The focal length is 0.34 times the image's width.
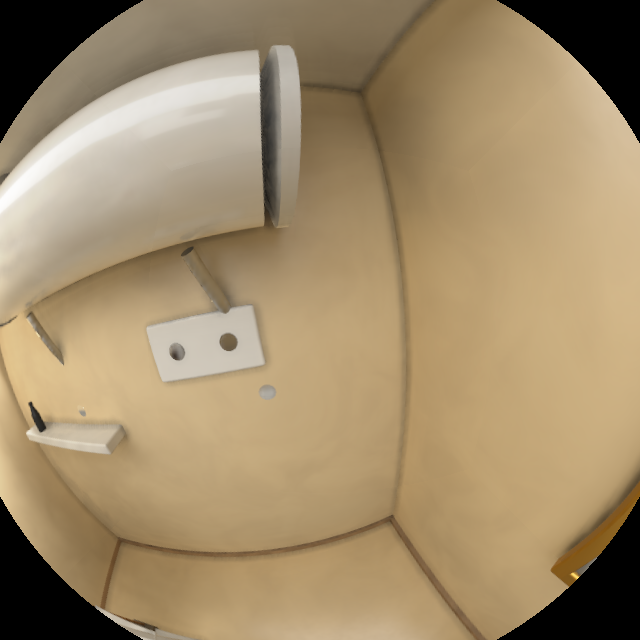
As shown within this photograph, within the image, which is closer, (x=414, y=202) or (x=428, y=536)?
(x=414, y=202)

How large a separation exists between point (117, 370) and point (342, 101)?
135.3cm

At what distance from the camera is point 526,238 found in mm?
276

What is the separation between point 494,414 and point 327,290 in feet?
2.029

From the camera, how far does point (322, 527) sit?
927mm

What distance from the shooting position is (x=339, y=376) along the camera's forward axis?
2.484ft

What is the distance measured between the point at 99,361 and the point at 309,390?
822 millimetres

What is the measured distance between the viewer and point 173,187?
10.14 inches

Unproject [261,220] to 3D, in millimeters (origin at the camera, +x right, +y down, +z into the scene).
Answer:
(-126, -214, 429)

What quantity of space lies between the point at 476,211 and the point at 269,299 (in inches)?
24.29

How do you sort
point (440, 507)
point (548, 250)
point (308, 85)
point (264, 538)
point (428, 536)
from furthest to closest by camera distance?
point (264, 538) → point (428, 536) → point (440, 507) → point (308, 85) → point (548, 250)

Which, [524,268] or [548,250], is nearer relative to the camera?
[548,250]

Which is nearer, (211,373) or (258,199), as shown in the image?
(258,199)

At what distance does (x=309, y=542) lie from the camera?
944mm

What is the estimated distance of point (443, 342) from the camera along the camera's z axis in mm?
598

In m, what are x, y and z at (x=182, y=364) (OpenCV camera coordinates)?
(-0.438, 0.142, 0.598)

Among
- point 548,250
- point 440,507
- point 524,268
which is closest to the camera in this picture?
point 548,250

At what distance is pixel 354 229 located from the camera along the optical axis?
0.683m

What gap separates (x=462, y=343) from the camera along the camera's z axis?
51.9cm

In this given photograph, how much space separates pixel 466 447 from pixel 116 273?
4.167 ft

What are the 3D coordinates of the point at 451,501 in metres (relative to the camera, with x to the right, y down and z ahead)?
(0.514, 0.709, 0.541)

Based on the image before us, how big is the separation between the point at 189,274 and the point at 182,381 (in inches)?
13.88

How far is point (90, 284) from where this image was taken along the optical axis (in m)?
0.469
